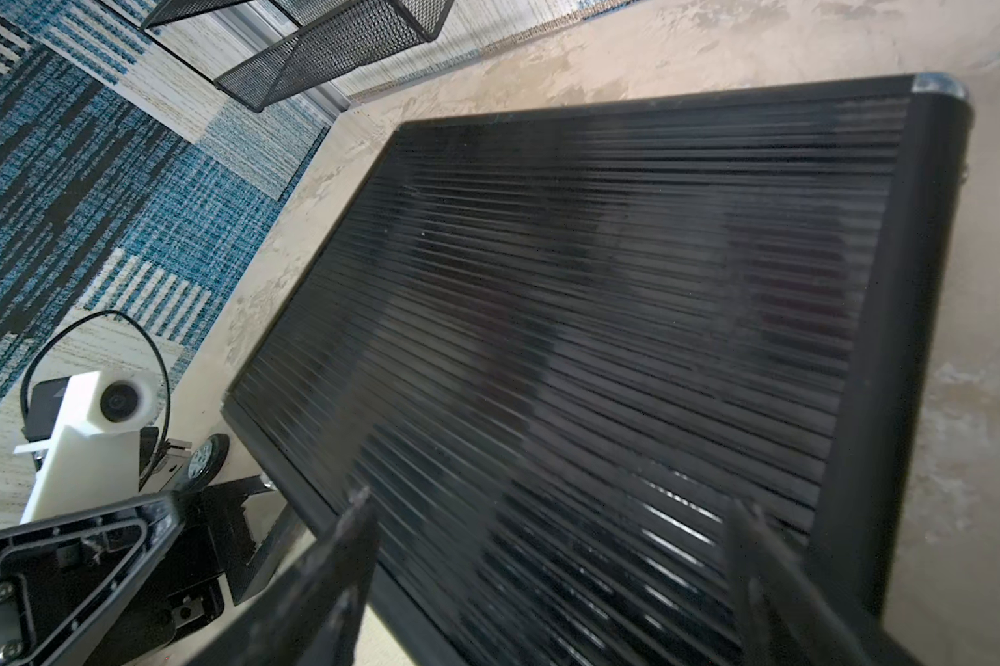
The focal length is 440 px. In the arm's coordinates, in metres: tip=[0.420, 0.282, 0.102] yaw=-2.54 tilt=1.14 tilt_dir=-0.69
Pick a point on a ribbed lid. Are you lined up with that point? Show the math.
Ribbed lid: at (613, 300)
Going straight down, the gripper lands at: (635, 551)
Error right in the picture ~ 0.001 m
Error up in the picture ~ 0.076 m
Picture right, in the arm's axes = (cos(yaw), sin(yaw)) = (cos(-2.54), sin(-2.54)) = (-0.824, -0.566)
Picture up, in the arm's axes = (-sin(yaw), cos(yaw)) = (0.566, -0.824)
Move = error right * picture right + error up * picture up = 0.001 * (-0.824, -0.566) + 0.076 * (0.566, -0.824) = (0.042, -0.063) m
Target = tip + move = (0.420, 0.282) + (0.042, -0.063) = (0.462, 0.219) m
Length of the move = sqrt(0.042**2 + (-0.063)**2) = 0.076 m
Lined up (within 0.02 m)? 0.076 >= 0.02, so no
